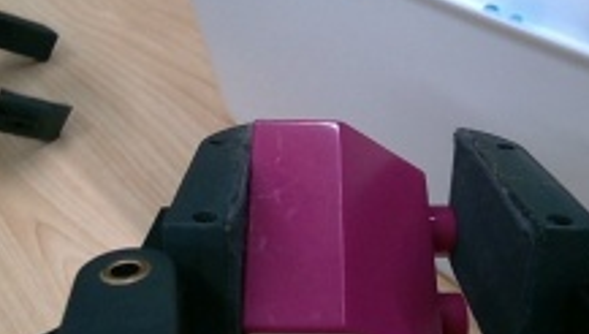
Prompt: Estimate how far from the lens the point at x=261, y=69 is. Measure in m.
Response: 0.252 meters

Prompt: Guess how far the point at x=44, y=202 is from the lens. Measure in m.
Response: 0.318 meters

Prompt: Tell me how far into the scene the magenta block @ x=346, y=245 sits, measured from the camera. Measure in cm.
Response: 8.6 centimeters

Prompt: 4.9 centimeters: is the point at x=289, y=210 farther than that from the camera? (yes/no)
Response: yes

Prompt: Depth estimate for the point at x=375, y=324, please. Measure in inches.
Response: 3.3 inches

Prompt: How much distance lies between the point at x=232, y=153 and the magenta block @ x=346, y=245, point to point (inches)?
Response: 0.9 inches

